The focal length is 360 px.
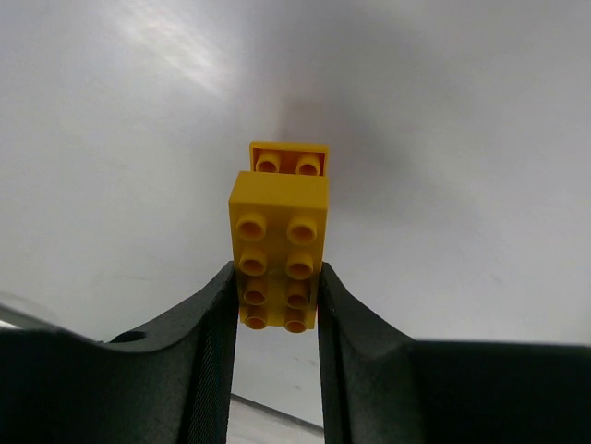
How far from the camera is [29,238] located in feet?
0.74

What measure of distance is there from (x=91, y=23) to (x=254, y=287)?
0.14 meters

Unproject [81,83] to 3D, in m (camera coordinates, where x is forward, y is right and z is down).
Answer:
(0.173, -0.103, -0.068)

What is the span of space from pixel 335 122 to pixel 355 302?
4.53 inches

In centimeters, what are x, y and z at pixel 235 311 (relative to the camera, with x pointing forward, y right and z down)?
(12.9, -2.1, 3.1)

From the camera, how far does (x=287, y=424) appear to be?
0.37 m

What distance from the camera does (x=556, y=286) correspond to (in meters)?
0.27

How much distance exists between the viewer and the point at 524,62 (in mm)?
174

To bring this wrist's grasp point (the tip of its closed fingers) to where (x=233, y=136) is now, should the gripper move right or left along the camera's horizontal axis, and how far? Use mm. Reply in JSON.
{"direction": "left", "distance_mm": 27}

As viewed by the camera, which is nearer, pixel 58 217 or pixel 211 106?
pixel 211 106

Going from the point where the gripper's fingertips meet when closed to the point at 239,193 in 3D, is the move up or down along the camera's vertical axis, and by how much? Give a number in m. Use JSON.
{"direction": "up", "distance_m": 0.027}

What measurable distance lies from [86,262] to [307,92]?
0.18 metres

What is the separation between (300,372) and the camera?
322 mm

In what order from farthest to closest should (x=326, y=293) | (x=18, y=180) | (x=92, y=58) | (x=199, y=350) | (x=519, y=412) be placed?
(x=18, y=180)
(x=92, y=58)
(x=326, y=293)
(x=199, y=350)
(x=519, y=412)

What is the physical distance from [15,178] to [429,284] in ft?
0.89

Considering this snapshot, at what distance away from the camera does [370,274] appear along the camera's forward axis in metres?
0.25

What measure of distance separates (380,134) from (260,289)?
4.42 inches

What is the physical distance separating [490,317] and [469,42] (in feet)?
0.70

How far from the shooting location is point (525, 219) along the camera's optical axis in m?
0.23

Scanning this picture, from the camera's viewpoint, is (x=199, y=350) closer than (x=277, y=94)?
Yes

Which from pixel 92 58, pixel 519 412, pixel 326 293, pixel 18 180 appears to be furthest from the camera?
pixel 18 180

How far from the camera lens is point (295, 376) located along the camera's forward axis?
1.070ft

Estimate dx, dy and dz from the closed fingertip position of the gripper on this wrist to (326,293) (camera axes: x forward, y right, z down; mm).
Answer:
(-37, 16, 4)

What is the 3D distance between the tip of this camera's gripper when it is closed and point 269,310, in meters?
0.02

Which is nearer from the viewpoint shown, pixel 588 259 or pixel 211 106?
pixel 211 106

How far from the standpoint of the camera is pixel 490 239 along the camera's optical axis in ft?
0.78

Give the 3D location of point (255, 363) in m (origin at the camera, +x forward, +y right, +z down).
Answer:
(0.313, -0.034, 0.121)
